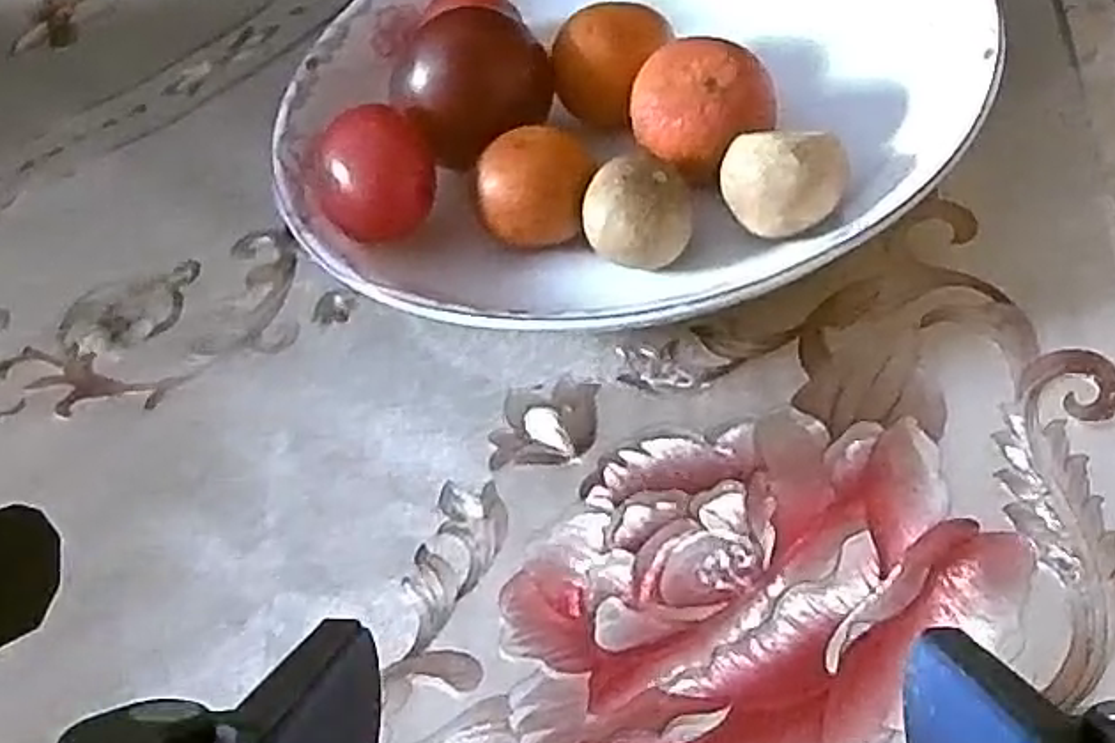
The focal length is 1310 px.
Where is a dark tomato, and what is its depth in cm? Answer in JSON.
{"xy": [473, 84], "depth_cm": 31.4}
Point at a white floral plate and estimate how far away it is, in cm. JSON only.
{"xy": [889, 7], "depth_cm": 33.8}
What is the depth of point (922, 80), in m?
0.317
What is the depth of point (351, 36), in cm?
35.5
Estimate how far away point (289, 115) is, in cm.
33.2
